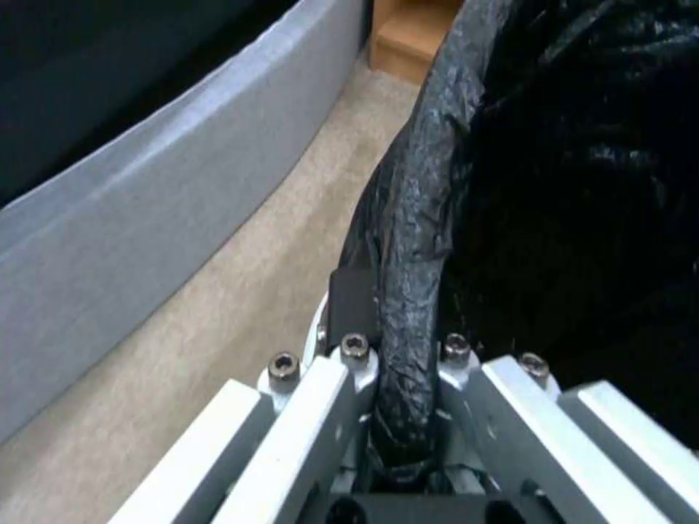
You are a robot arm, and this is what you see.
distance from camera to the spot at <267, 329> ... 0.50 metres
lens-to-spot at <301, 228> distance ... 0.59 metres
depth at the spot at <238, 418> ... 0.08 metres
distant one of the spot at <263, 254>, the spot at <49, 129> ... The spot at <263, 254>
